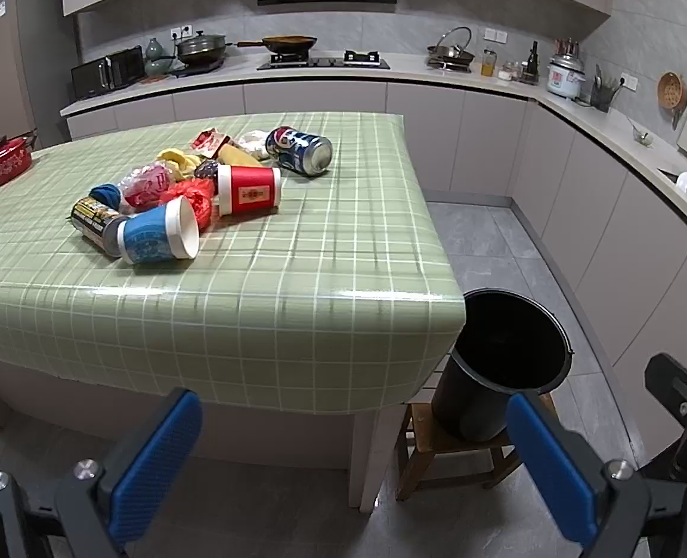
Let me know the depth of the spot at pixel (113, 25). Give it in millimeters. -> 1817 millimeters
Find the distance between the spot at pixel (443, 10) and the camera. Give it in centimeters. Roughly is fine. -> 187 centimeters
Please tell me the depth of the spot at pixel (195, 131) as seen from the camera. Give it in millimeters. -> 776 millimeters
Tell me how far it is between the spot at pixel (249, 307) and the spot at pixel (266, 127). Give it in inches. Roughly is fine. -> 22 inches
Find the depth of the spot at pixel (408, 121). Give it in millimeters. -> 1923 millimeters
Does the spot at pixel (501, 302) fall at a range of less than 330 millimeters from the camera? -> no
